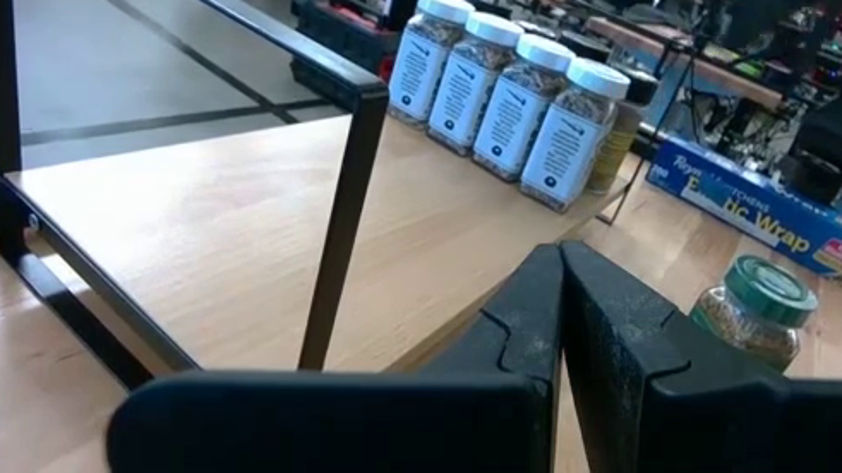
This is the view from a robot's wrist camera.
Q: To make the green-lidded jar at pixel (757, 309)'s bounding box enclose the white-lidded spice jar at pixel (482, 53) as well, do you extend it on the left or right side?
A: left
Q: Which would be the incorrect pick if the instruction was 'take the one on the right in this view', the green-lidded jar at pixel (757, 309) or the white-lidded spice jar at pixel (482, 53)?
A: the white-lidded spice jar
